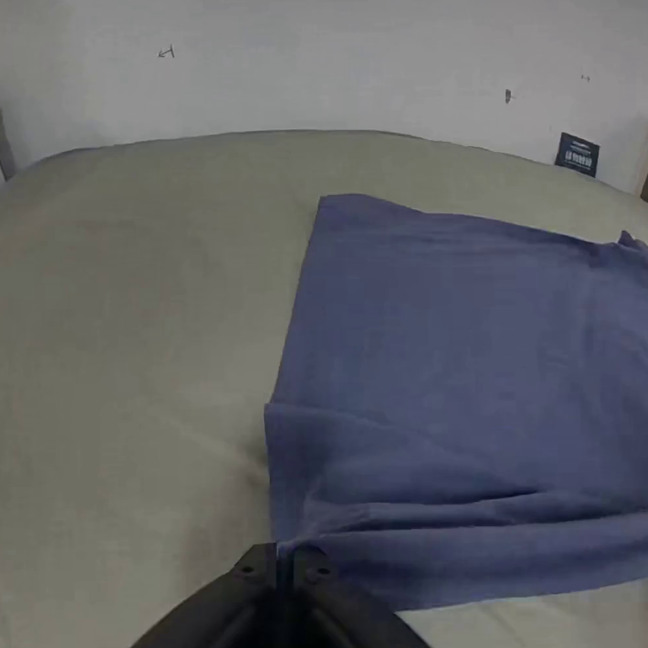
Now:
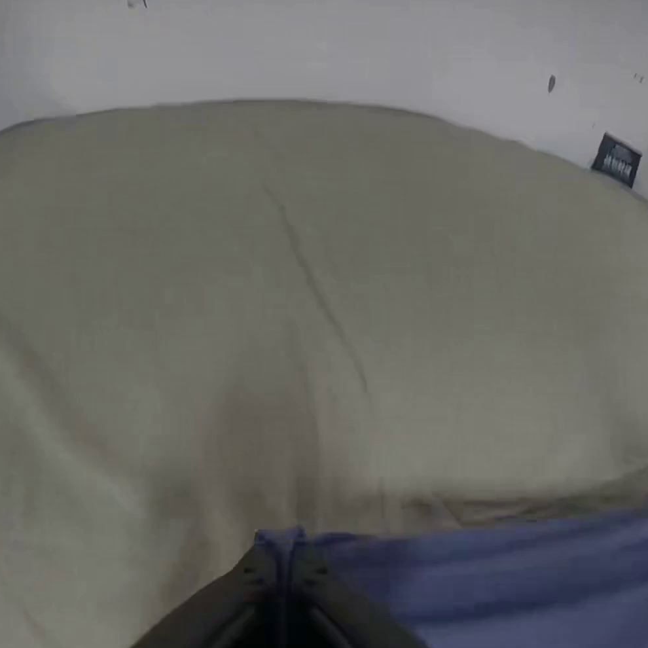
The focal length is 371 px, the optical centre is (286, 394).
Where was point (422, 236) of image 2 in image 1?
[388, 198]
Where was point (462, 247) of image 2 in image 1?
[417, 203]
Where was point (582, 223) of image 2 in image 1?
[527, 194]
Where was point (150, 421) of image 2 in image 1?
[218, 274]
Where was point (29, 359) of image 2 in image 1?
[129, 258]
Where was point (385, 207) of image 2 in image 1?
[362, 185]
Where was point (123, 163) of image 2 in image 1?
[172, 170]
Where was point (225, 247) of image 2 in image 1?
[256, 205]
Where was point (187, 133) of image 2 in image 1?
[216, 152]
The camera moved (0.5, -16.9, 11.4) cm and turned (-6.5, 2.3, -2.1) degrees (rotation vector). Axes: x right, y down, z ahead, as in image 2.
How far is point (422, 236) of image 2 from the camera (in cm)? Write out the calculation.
Match in image 1: (388, 198)
Lens distortion: too large to triangulate
Depth ≈ 32.1 cm
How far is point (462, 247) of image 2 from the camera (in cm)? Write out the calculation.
Match in image 1: (417, 203)
Lens distortion: too large to triangulate
Depth ≈ 31.8 cm
